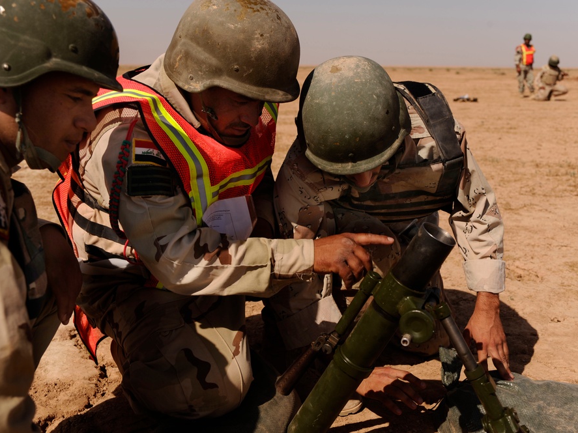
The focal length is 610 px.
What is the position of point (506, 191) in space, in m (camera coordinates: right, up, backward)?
(2.52, 0.29, -7.13)

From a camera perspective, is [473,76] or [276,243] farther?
[473,76]

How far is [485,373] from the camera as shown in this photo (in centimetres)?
242

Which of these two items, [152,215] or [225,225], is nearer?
[152,215]

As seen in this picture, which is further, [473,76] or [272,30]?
[473,76]

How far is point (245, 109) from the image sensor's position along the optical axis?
9.52 feet

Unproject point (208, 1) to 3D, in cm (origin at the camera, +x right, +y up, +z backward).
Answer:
(-38, 100, -285)

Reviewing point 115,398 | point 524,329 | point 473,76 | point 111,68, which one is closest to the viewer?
point 111,68

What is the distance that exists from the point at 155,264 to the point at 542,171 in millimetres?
6714

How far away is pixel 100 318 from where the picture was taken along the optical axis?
329 centimetres

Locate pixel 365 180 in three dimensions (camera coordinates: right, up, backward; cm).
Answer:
(38, 18, -304)

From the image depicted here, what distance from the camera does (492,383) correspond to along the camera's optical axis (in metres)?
2.40

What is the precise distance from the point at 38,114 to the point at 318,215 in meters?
1.54

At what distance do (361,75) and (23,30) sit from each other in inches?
57.4

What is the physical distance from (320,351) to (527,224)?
391 cm

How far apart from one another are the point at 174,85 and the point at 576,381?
2637 mm

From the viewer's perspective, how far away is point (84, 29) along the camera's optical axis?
7.33 ft

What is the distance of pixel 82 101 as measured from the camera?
2.22m

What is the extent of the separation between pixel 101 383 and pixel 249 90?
186 centimetres

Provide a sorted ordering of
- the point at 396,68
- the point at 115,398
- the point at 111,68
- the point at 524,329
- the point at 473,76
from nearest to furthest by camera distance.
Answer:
the point at 111,68 → the point at 115,398 → the point at 524,329 → the point at 473,76 → the point at 396,68

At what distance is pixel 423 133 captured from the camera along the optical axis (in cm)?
321

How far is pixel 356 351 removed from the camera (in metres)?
2.33

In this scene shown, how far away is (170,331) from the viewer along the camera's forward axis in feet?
9.80
